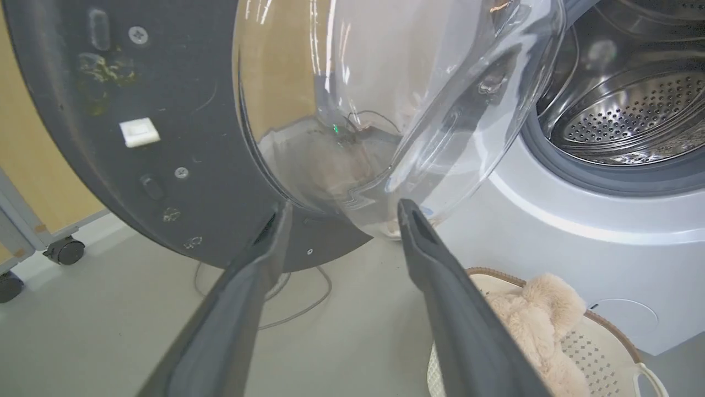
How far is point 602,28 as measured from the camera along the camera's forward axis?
51.7cm

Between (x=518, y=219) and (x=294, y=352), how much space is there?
1.606 ft

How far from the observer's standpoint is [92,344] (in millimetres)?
478

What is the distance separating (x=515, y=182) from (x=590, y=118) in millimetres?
351

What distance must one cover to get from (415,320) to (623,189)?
0.435 m

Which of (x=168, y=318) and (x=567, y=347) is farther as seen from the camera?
(x=168, y=318)

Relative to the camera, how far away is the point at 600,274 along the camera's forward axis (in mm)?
472

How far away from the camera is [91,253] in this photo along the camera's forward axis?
645 millimetres

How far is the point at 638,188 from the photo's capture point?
0.393 metres

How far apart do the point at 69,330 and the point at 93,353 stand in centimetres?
8.7

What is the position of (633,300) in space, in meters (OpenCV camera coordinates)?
(0.532, 0.203, 0.463)

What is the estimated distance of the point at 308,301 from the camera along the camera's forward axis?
1.921 feet

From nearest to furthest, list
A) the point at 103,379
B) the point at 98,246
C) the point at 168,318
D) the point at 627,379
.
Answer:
the point at 627,379
the point at 103,379
the point at 168,318
the point at 98,246

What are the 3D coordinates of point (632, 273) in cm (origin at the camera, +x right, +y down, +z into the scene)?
(50.3, 14.4, 44.2)

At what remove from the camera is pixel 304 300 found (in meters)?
0.585

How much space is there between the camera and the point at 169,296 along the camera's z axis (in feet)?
1.861

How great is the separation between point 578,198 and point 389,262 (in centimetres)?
40.7

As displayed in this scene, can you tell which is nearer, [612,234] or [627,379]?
[627,379]

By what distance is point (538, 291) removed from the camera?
0.434 meters

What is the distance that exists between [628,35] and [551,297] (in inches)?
21.44

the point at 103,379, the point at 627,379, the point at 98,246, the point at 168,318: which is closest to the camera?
the point at 627,379

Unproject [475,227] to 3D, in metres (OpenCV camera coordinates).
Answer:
(0.266, 0.074, 0.557)
